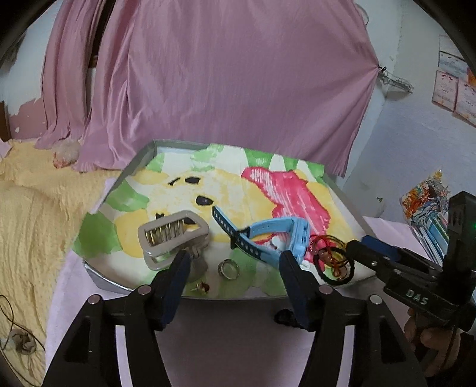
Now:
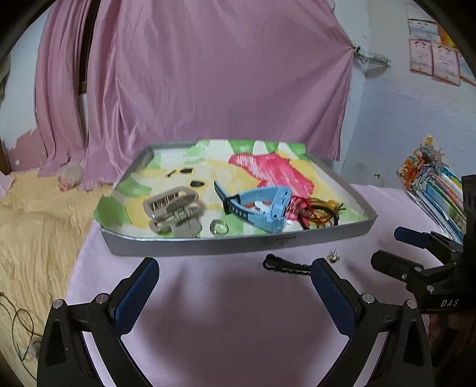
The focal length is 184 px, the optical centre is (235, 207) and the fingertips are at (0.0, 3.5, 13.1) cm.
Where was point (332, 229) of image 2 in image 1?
[349, 286]
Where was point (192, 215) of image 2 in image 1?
[200, 254]
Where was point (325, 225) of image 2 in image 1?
[340, 272]
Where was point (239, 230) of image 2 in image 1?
[251, 272]
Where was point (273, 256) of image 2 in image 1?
[287, 310]
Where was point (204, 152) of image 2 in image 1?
[215, 159]
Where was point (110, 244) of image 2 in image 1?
[95, 281]
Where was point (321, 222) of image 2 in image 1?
[336, 267]
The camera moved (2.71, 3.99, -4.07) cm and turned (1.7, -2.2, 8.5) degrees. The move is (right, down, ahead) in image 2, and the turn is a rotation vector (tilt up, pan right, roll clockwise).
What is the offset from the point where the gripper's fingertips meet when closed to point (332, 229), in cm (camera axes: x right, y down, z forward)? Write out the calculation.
Same point in image 1: (349, 286)
Lens distortion: too large to triangulate
Depth ~ 18.4 cm
Right of the camera ~ 10.9 cm
Down from the camera ~ 2.5 cm
Offset = (right, down, depth) - fingertips = (10.9, 2.5, 18.4) - (0.0, 3.5, 13.1) = (10.9, -1.0, 5.3) cm
Between the fingers? no
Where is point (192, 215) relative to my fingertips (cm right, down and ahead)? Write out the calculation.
Same point in image 1: (200, 254)
Lens distortion: small
Without the rotation = (200, 254) rotated by (-1.7, 2.2, -8.5) degrees = (215, 264)
Shift in y = 264 - 215 = 49 px
Pixels from centre = 264 - 207 = 57 px
Depth = (focal length * move down - pixels from centre * move ahead) / shift = (184 * 3.99 - 57 * (-4.07)) / 49 = (734.16 - (-231.99)) / 49 = 966.15 / 49 = 19.7 cm
Right of the camera = (x - centre x) * depth / focal length = (192 - 235) * 19.7 / 184 = -4.6 cm
Down from the camera = (y - centre y) * depth / focal length = (215 - 207) * 19.7 / 184 = 0.9 cm
Offset = (right, down, depth) - fingertips = (-4.6, 0.9, 19.7) - (0.0, 3.5, 13.1) = (-4.6, -2.6, 6.6) cm
Between the fingers? no
